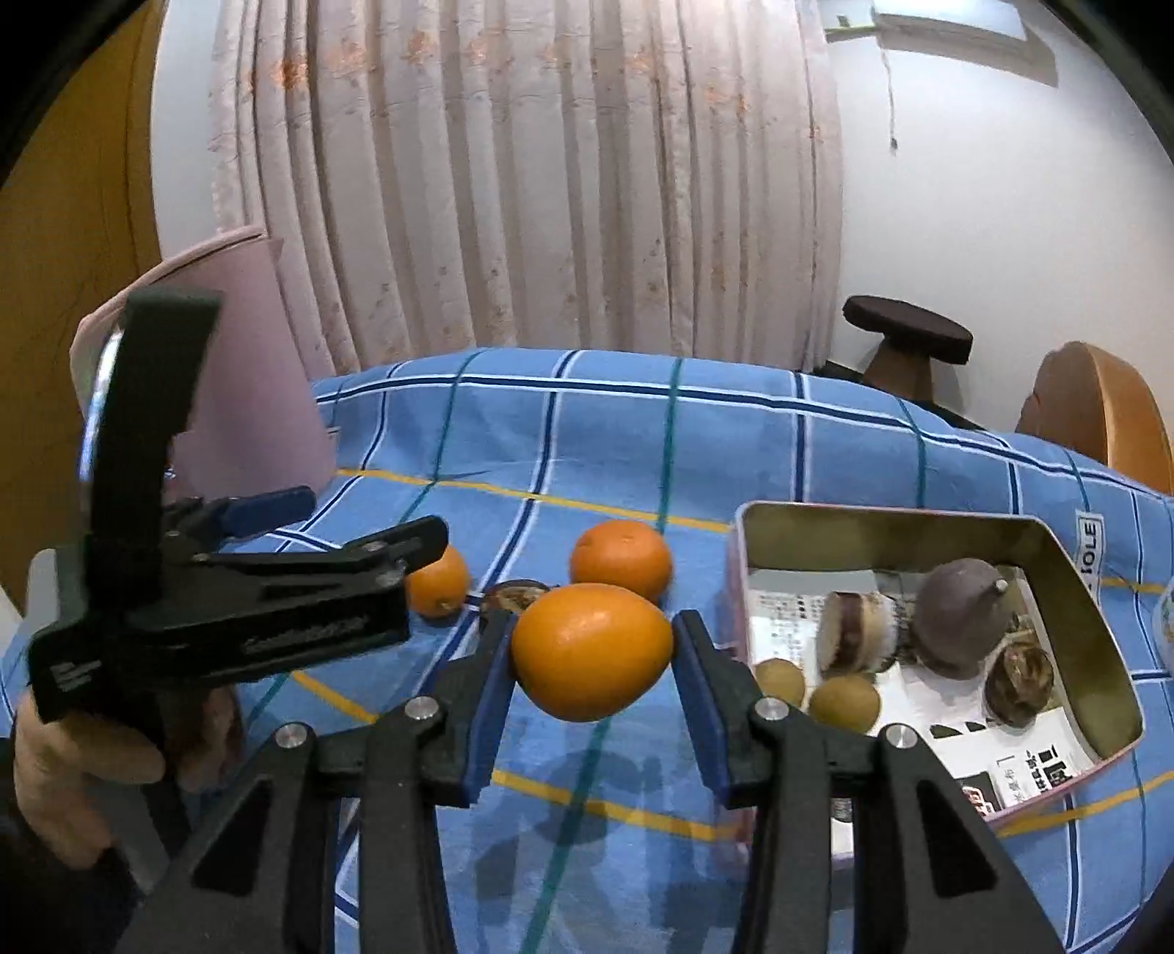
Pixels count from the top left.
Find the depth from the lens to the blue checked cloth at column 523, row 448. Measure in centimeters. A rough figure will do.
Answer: Roughly 29 cm.
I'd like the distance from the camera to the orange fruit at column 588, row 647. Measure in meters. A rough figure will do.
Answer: Roughly 0.10 m.
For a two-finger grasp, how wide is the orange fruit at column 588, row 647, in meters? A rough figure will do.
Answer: Roughly 0.04 m.
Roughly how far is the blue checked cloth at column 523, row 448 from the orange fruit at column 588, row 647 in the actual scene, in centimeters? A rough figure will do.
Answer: Roughly 21 cm.
